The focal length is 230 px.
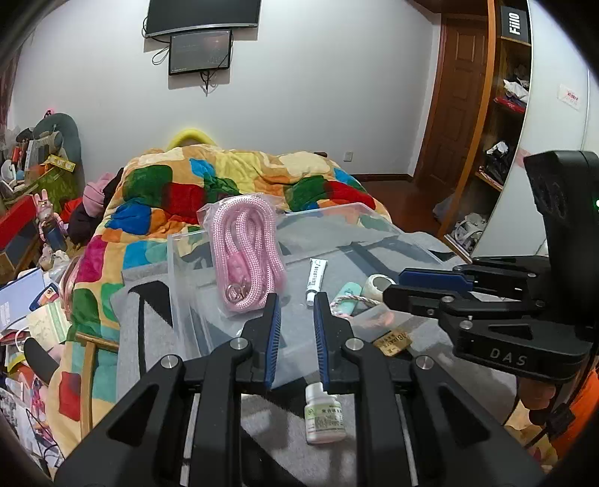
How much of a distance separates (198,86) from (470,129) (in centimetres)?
214.8

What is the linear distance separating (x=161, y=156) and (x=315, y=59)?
136.1cm

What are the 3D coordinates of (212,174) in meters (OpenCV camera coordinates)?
(-0.290, -0.225, 0.702)

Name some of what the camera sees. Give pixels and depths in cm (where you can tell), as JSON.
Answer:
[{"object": "wardrobe", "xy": [502, 112]}, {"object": "tube", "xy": [316, 277], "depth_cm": 27.0}, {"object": "small white medicine bottle", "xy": [324, 416], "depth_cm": 12.9}, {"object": "tan eraser", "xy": [393, 341], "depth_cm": 20.4}]

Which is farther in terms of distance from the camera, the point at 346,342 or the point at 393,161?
the point at 393,161

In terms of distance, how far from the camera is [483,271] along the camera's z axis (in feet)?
0.426

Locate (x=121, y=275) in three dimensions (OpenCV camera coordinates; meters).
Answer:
(-0.364, 0.069, 0.363)

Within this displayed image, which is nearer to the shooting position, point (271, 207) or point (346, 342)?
point (346, 342)

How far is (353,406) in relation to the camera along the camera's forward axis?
157 mm

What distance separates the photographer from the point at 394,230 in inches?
10.49

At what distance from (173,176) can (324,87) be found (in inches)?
56.48

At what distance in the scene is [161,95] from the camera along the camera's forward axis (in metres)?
1.071

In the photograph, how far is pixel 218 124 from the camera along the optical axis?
4.526 ft

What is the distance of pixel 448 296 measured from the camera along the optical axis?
0.112 metres

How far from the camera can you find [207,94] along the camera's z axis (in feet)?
3.969

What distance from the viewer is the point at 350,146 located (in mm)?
1893

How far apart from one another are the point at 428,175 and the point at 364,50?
1366mm

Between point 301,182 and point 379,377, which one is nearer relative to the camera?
point 379,377
